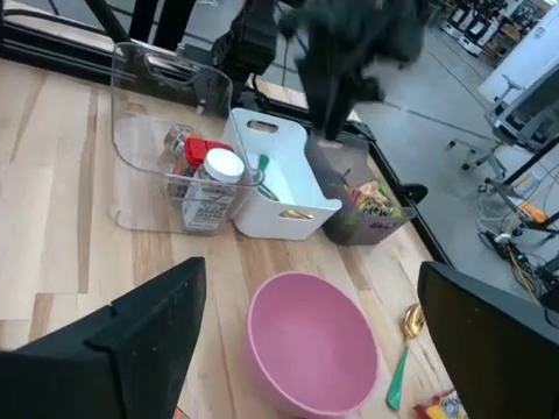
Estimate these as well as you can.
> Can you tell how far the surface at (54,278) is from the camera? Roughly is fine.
37 centimeters, roughly.
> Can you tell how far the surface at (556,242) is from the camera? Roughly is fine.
324 centimeters, roughly.
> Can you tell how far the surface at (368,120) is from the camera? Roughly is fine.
332 centimeters, roughly.
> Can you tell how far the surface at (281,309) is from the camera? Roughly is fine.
43 centimeters, roughly.
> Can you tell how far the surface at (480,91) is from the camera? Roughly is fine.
492 centimeters, roughly.
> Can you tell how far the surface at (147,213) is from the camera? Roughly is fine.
43 centimeters, roughly.
